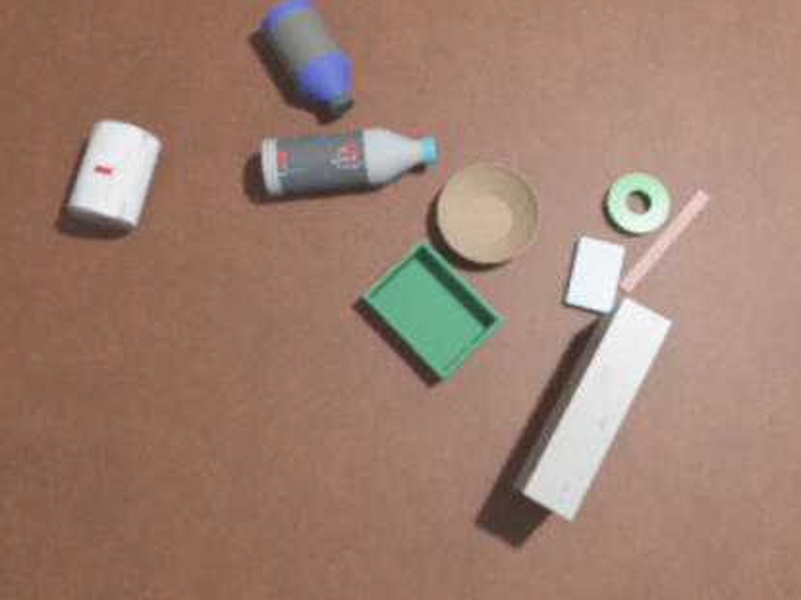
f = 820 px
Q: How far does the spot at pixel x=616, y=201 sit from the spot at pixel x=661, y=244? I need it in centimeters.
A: Roughly 7 cm.
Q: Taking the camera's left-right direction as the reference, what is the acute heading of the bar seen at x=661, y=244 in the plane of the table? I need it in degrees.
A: Roughly 48°.
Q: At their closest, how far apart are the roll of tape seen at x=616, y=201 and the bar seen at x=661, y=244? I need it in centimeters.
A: Roughly 1 cm.
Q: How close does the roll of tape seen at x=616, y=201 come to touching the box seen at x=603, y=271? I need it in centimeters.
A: Roughly 2 cm.
